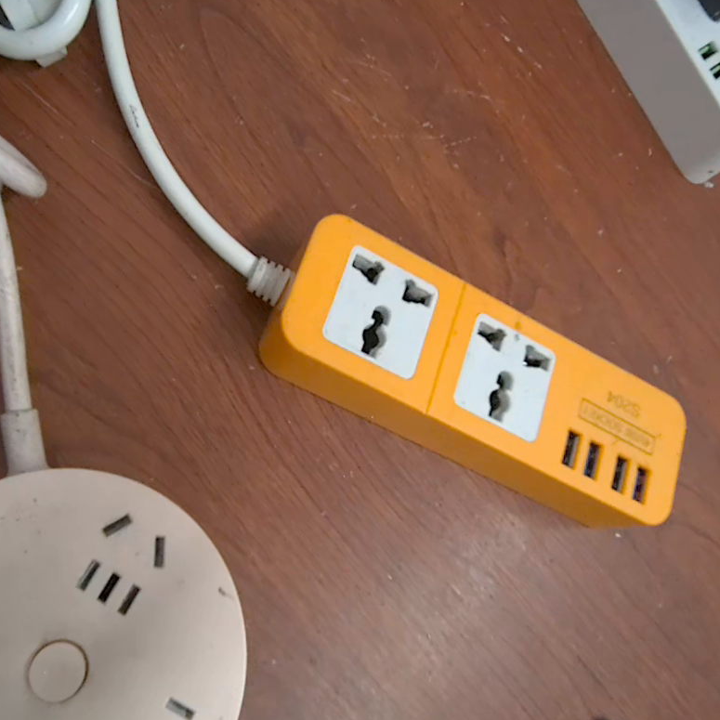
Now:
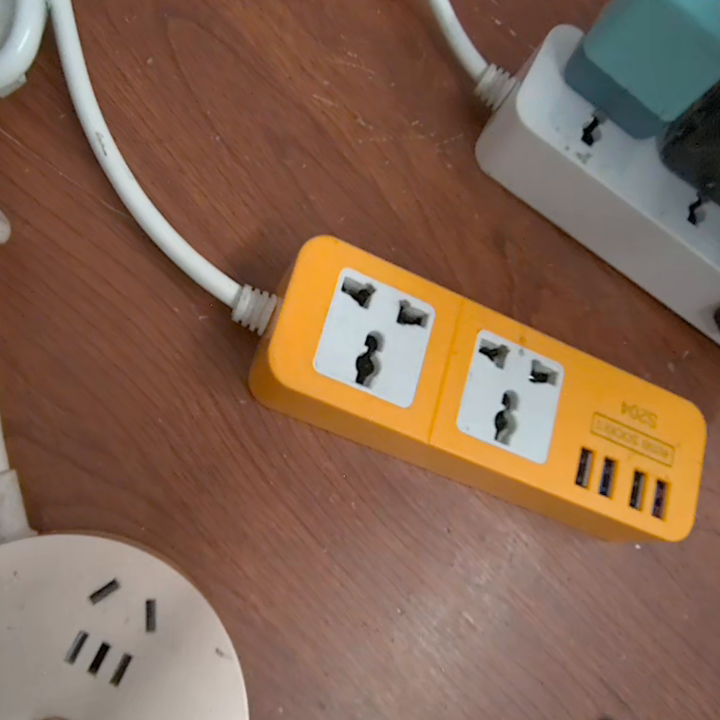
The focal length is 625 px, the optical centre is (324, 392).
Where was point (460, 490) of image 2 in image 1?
[452, 468]
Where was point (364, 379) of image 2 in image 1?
[370, 350]
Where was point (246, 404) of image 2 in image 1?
[255, 370]
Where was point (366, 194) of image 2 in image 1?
[377, 185]
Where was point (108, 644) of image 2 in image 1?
[118, 575]
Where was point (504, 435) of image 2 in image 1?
[497, 412]
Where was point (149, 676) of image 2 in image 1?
[154, 609]
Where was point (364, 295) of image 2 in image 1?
[373, 273]
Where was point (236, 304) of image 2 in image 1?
[252, 274]
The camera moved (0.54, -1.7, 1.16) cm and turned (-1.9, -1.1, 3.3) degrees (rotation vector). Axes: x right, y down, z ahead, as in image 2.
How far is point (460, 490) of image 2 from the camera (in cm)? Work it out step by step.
Match in image 1: (452, 468)
Lens distortion: small
Corrected for the turn = (452, 468) rotated by (1.9, 1.1, -3.3) degrees = (468, 439)
Shift in y = 439 − 490 = -51 px
Pixels from centre = 439 − 392 = 47 px
Depth = (focal length × move down − pixels from centre × move ahead) / shift = (625 × (-1.7) − 47 × 1.16) / (-51) = (-1062.5 − 54.52) / (-51) = -1117.02 / (-51) = 21.9 cm
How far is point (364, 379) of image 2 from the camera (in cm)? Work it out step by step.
Match in image 1: (370, 350)
Lens distortion: small
Corrected for the turn = (370, 350) rotated by (1.9, 1.1, -3.3) degrees = (379, 326)
Shift in y = 326 − 379 = -53 px
Pixels from centre = 326 − 392 = -66 px
Depth = (focal length × move down − pixels from centre × move ahead) / shift = (625 × (-1.7) − (-66) × 1.16) / (-53) = (-1062.5 − (-76.56)) / (-53) = -985.94 / (-53) = 18.6 cm
